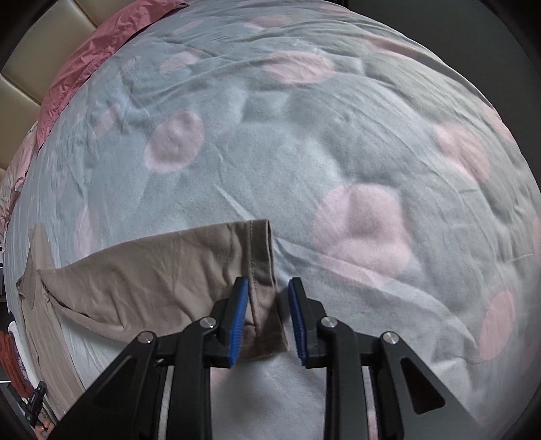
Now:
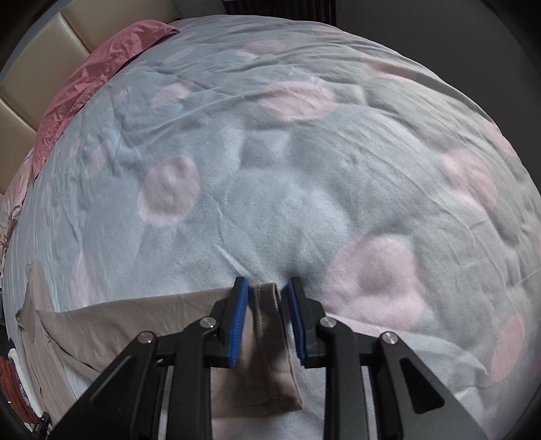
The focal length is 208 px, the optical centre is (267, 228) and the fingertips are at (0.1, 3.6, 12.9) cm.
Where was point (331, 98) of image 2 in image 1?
[331, 67]
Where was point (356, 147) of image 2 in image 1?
[349, 108]
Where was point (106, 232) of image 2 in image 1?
[111, 183]
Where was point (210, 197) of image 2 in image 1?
[212, 146]
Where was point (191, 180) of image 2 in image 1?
[197, 132]
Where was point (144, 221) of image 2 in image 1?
[150, 170]
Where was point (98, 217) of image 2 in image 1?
[105, 171]
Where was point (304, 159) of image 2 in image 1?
[300, 115]
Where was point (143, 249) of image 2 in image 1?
[147, 195]
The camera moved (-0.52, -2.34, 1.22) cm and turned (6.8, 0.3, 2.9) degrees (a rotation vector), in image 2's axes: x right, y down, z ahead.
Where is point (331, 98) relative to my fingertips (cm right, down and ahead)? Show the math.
Same point in image 1: (331, 67)
Lens distortion: too large to triangulate
Depth: about 16.5 cm
Right of the camera: about 6.2 cm
Down from the camera: about -12.5 cm
Offset = (right, down, depth) - fingertips = (6.2, -12.5, 16.5) - (0.1, 3.6, 12.9) = (6.1, -16.1, 3.6) cm
Between the fingers? no
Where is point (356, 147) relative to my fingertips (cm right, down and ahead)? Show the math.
Same point in image 1: (349, 108)
Lens distortion: too large to triangulate
Depth: about 14.3 cm
Right of the camera: about 6.9 cm
Down from the camera: about -6.3 cm
Offset = (right, down, depth) - fingertips = (6.9, -6.3, 14.3) - (0.1, 3.6, 12.9) = (6.8, -9.9, 1.4) cm
Between the fingers? no
